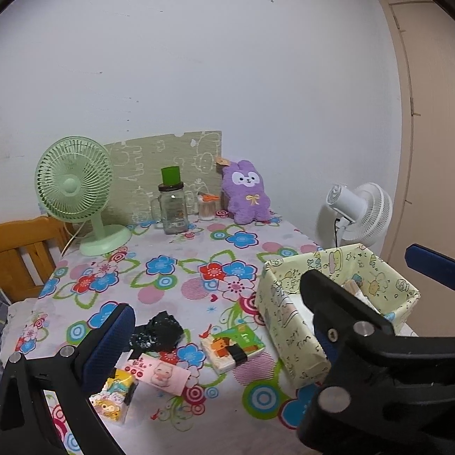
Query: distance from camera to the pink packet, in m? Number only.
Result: 0.232
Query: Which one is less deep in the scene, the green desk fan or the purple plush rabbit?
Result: green desk fan
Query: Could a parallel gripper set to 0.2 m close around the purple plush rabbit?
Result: yes
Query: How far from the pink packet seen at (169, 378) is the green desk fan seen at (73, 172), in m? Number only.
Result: 0.450
